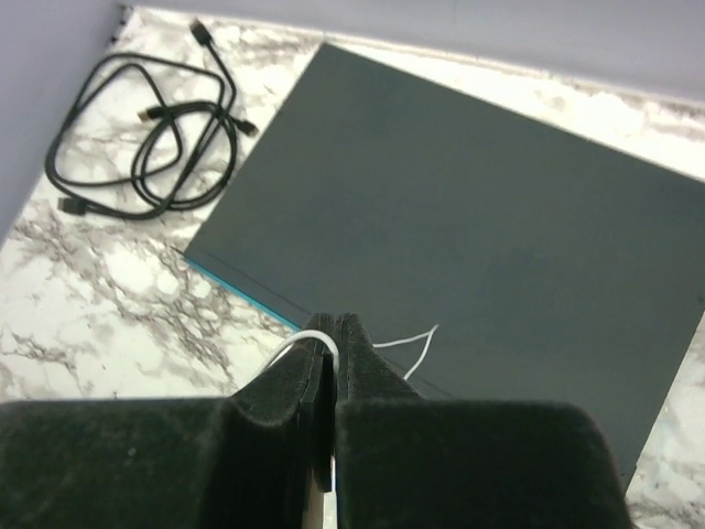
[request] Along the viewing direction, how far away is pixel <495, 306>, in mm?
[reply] The camera sees pixel <495, 306> at a depth of 378 mm.
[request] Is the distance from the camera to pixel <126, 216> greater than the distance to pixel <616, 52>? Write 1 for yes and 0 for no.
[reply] 1
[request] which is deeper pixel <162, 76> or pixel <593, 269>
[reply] Out of pixel <162, 76> and pixel <593, 269>, the one further from the camera is pixel <162, 76>.
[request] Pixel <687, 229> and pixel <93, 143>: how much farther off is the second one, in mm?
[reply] The distance from the camera to pixel <93, 143> minus the distance to pixel <687, 229> comes out to 203 mm.
